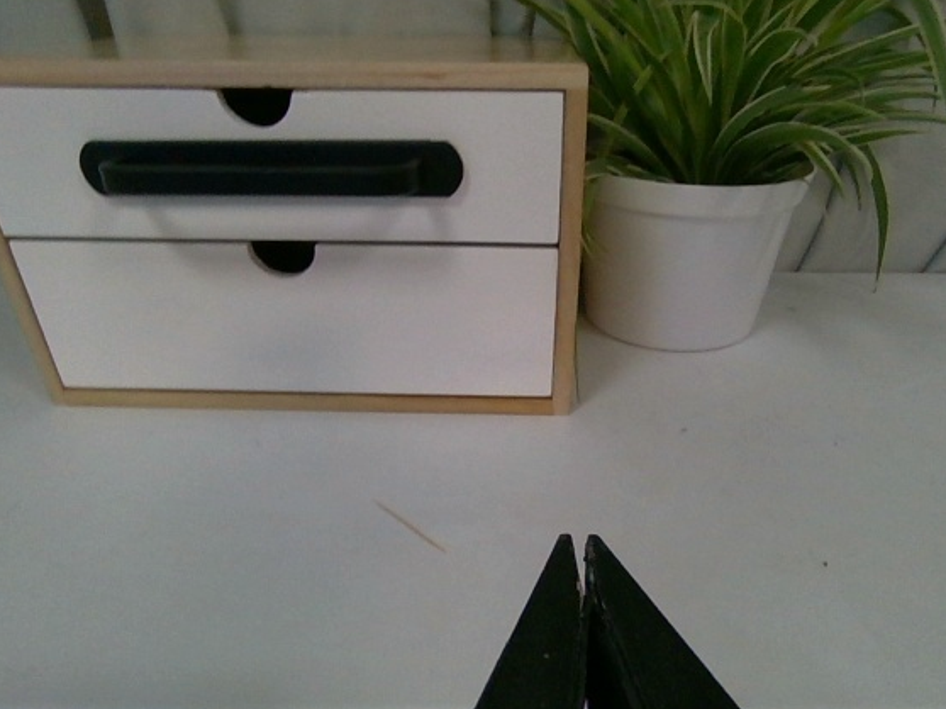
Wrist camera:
Q: how far r the fingers from the potted plant at (834, 90)
Give it in cm. Reply in plain English.
A: It's 44.4 cm.
